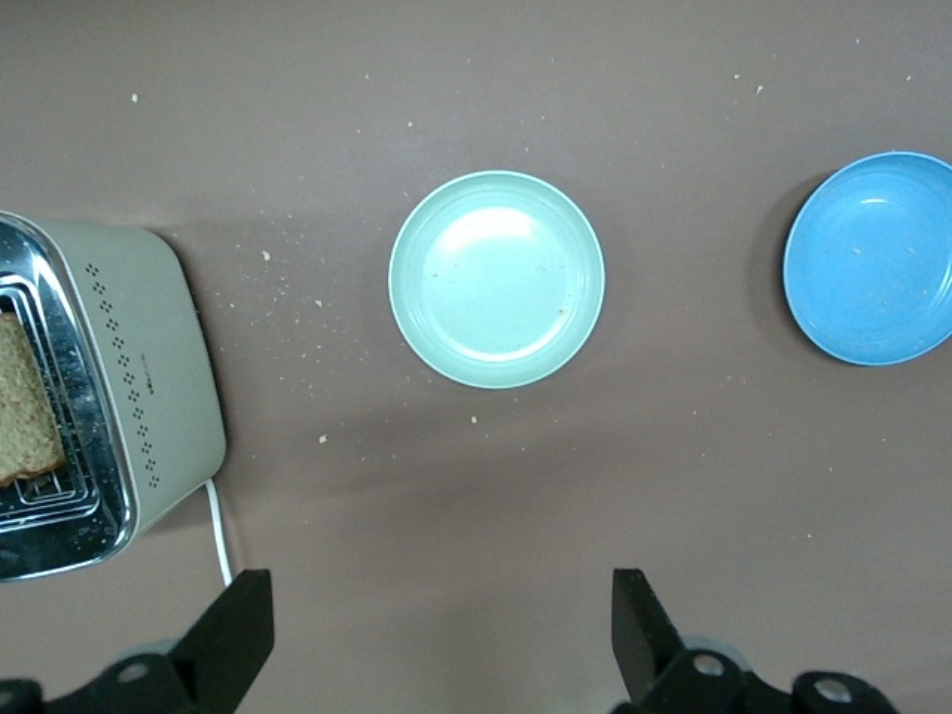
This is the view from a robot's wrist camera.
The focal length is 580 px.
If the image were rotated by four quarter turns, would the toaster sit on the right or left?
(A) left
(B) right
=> (A) left
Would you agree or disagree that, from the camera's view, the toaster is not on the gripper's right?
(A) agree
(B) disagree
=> (A) agree
